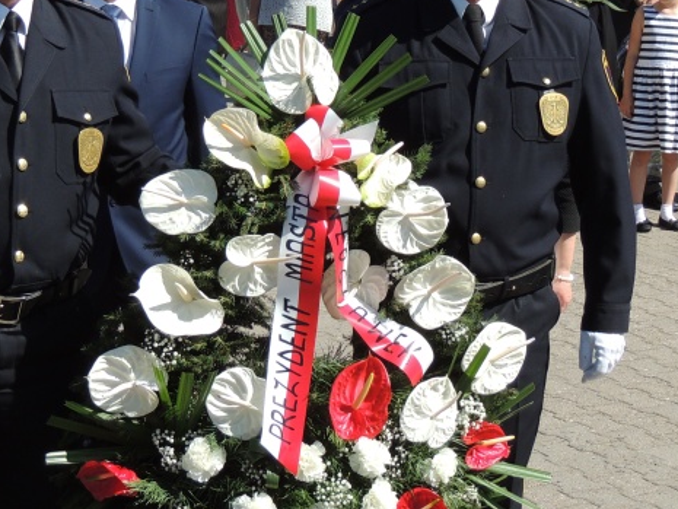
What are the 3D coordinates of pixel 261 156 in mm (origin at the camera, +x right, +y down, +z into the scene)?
(-171, -216, 3938)

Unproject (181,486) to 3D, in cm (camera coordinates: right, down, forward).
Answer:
(-34, 50, 383)

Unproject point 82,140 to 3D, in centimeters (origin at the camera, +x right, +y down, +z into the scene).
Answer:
(-60, -27, 417)

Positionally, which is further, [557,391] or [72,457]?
[557,391]

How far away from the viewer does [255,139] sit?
3935mm

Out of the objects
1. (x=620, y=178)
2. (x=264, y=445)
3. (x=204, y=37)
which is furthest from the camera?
(x=204, y=37)

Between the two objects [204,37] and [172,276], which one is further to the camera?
[204,37]

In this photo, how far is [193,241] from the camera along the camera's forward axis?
13.1ft

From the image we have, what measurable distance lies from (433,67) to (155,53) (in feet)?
3.87

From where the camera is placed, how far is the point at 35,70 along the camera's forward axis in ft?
13.5

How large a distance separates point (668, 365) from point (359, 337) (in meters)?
3.93

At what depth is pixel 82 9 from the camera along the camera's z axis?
434cm

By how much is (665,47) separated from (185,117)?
18.8ft

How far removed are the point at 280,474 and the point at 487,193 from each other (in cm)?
96

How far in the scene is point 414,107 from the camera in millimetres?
4373

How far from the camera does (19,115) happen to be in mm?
4065

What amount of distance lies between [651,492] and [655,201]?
5.15 m

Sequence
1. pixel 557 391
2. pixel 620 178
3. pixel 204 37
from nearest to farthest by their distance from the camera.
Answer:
pixel 620 178 → pixel 204 37 → pixel 557 391

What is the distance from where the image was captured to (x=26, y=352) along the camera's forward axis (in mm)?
4087

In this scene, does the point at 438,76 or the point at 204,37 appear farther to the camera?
the point at 204,37

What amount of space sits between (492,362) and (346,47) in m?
0.80

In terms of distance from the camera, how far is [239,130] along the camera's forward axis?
3.96 metres

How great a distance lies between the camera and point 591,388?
749 cm
